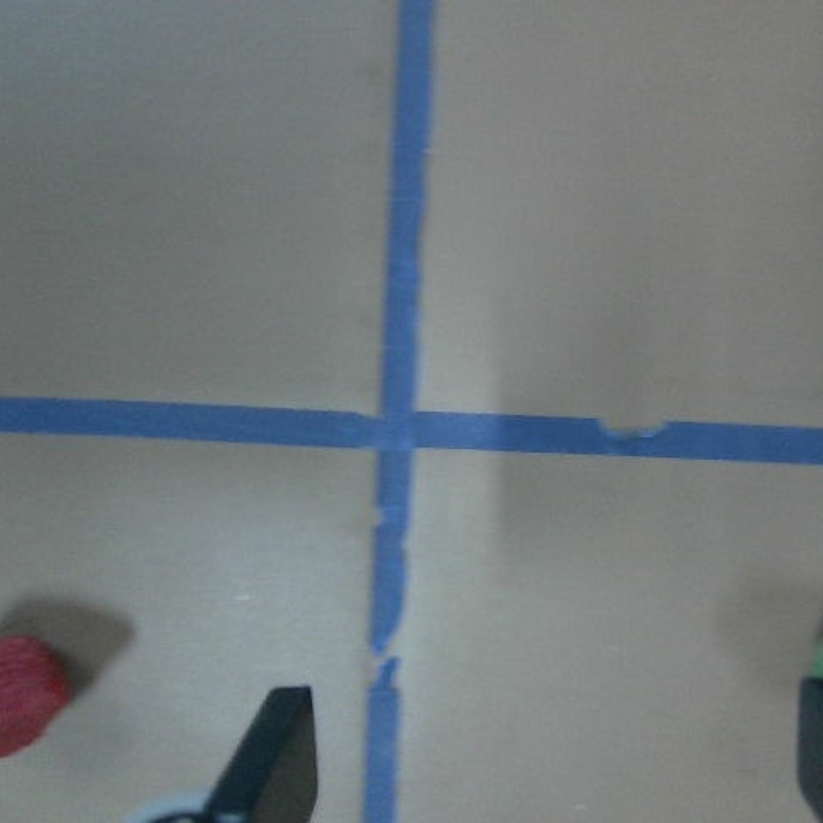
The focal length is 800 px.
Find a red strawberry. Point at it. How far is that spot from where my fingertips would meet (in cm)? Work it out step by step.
Where the fingertips would meet: pixel (551, 701), depth ≈ 16.0 cm
Red strawberry: pixel (2, 686), depth ≈ 20.2 cm
Ahead = object depth - fingertip depth = 20.2 - 16.0 = 4.2 cm
Right of the fingertips ≈ -13.7 cm
Down from the fingertips ≈ 1.2 cm
Straight-line distance = √(ahead² + right² + down²) = √(4.2² + (-13.7)² + 1.2²) = 14.4 cm
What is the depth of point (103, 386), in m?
0.21
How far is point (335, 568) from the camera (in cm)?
21.5
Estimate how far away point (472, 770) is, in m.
0.22
